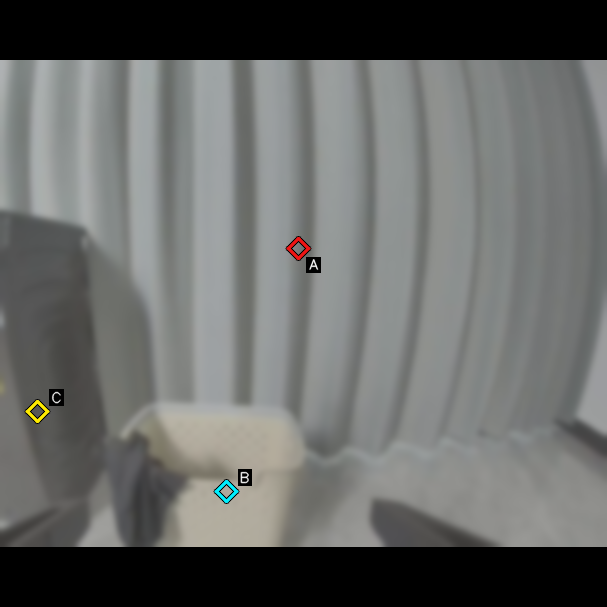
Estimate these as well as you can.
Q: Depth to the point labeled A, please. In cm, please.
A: 93.4 cm
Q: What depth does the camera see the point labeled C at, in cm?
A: 47.3 cm
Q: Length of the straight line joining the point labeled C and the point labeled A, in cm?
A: 83.8 cm
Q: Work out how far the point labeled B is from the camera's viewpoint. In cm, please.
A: 47.9 cm
